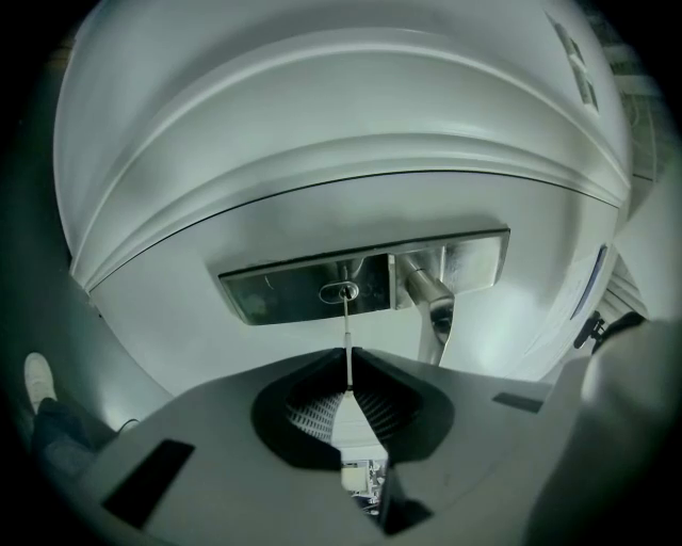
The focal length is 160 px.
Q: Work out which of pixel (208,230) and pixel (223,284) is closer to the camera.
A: pixel (208,230)
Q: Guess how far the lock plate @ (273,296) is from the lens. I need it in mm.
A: about 157 mm
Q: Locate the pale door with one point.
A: (288,225)
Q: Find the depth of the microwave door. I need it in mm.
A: can't see any microwave door
